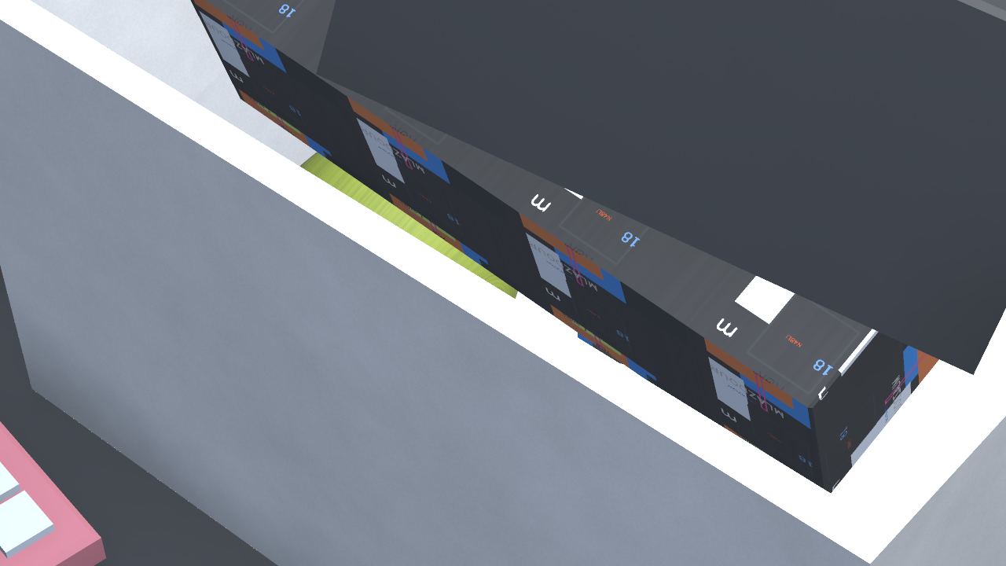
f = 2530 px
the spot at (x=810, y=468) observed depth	64.4 cm
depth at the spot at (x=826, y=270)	60.3 cm
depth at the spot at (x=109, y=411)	75.6 cm
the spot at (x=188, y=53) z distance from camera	75.1 cm
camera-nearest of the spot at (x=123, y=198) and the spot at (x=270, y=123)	The spot at (x=123, y=198)
